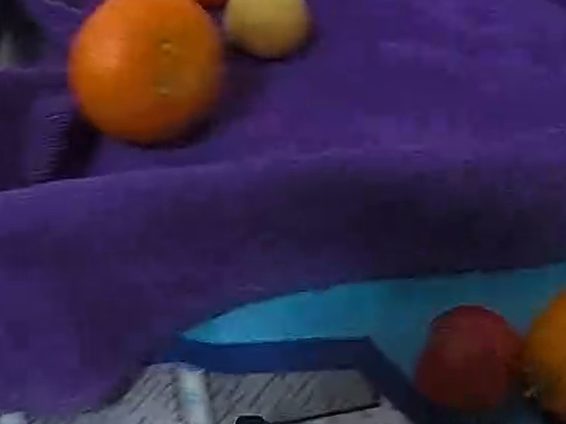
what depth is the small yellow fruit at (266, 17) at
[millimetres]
Approx. 180 mm
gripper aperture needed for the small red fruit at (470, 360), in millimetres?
Approx. 20 mm
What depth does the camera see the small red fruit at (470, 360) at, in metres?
Approx. 0.125 m
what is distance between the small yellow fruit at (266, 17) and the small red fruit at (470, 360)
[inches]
Approx. 4.7 in
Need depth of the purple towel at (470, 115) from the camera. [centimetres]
Approx. 18.8 cm
